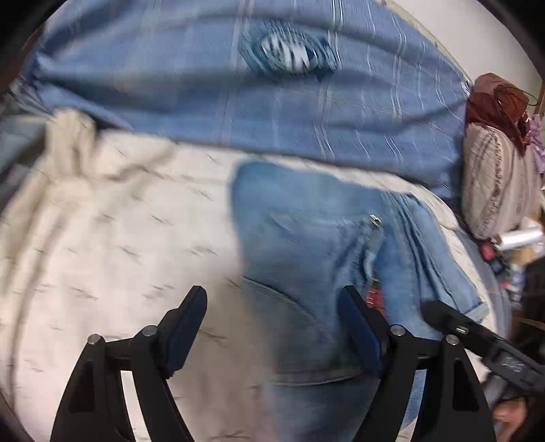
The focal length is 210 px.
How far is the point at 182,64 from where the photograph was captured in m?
0.191

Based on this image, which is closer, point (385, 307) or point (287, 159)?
point (385, 307)

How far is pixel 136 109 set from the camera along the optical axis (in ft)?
0.697

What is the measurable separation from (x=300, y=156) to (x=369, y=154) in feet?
0.441

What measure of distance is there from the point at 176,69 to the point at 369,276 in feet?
1.052

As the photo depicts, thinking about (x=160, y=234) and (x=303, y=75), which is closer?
(x=160, y=234)

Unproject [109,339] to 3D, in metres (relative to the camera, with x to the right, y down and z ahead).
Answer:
(-0.122, 0.080, 0.107)

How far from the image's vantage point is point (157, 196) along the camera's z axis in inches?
8.28

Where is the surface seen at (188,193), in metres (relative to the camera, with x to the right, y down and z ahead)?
(-0.095, -0.046, 0.224)

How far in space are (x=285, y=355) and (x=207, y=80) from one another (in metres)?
0.316

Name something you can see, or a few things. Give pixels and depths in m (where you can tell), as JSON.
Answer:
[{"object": "striped pillow", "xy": [494, 183]}, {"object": "cream leaf-print sheet", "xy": [112, 244], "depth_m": 0.156}, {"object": "round badge", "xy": [289, 52]}]

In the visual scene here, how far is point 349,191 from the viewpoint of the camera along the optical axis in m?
0.172

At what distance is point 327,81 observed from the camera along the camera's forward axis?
27.6 cm

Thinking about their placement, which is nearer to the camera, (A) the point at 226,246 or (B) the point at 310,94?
(A) the point at 226,246

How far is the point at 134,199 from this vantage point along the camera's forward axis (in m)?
0.197

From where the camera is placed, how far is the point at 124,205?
0.186 meters

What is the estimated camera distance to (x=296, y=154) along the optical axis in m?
0.294

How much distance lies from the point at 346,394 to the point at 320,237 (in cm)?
10.2
